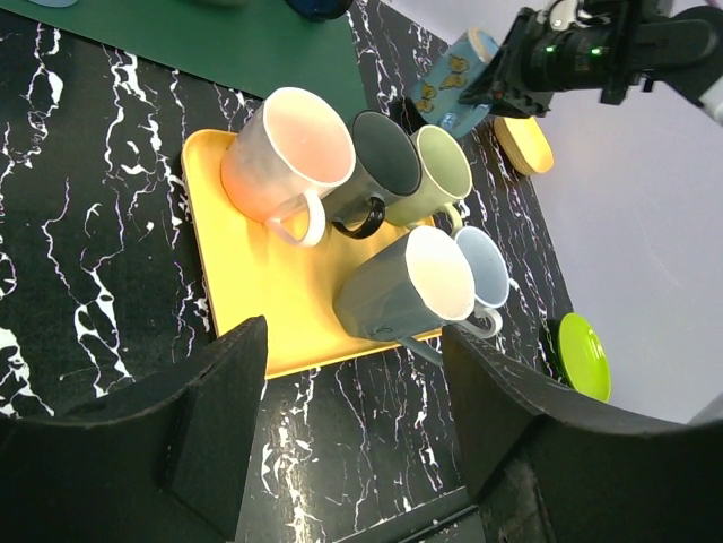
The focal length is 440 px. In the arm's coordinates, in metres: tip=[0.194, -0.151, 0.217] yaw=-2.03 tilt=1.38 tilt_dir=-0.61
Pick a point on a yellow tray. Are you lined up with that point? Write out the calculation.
Yellow tray: at (275, 279)
Going straight down, the gripper lands at: (162, 410)
Error right in the image ≈ 0.070 m
Error up in the image ≈ 0.120 m
Image right, in the arm's axes = (cos(yaw), sin(yaw)) = (cos(-2.03), sin(-2.03)) = (-0.443, -0.896)
Image up, in the arm's axes = (-sin(yaw), cos(yaw)) = (0.896, -0.443)
Move = error right × image right + error up × image up = 0.070 × (-0.443, -0.896) + 0.120 × (0.896, -0.443) = (0.077, -0.116) m
New position = tip + move = (0.194, -0.151) + (0.077, -0.116) = (0.271, -0.267) m
Length of the move = √(0.077² + (-0.116)²) = 0.139 m
Lined up (within 0.02 m)? 0.139 ≥ 0.02, so no
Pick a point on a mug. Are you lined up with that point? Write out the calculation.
Mug: at (260, 170)
Going straight down, the gripper lands at: (162, 410)
Error right in the image ≈ 0.017 m
Error up in the image ≈ 0.173 m
Image right, in the arm's axes = (cos(yaw), sin(yaw)) = (cos(-2.03), sin(-2.03)) = (-0.443, -0.896)
Image up, in the arm's axes = (-sin(yaw), cos(yaw)) = (0.896, -0.443)
Move = error right × image right + error up × image up = 0.017 × (-0.443, -0.896) + 0.173 × (0.896, -0.443) = (0.147, -0.092) m
New position = tip + move = (0.194, -0.151) + (0.147, -0.092) = (0.341, -0.243) m
Length of the move = √(0.147² + (-0.092)²) = 0.173 m
Lined up (within 0.02 m)? 0.173 ≥ 0.02, so no
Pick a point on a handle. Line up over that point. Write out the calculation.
Handle: at (318, 217)
Going straight down, the gripper lands at: (162, 410)
Error right in the image ≈ 0.062 m
Error up in the image ≈ 0.141 m
Image right, in the arm's axes = (cos(yaw), sin(yaw)) = (cos(-2.03), sin(-2.03)) = (-0.443, -0.896)
Image up, in the arm's axes = (-sin(yaw), cos(yaw)) = (0.896, -0.443)
Move = error right × image right + error up × image up = 0.062 × (-0.443, -0.896) + 0.141 × (0.896, -0.443) = (0.099, -0.118) m
New position = tip + move = (0.194, -0.151) + (0.099, -0.118) = (0.293, -0.269) m
Length of the move = √(0.099² + (-0.118)²) = 0.154 m
Lined up before moving (within 0.02 m)? 0.154 ≥ 0.02, so no
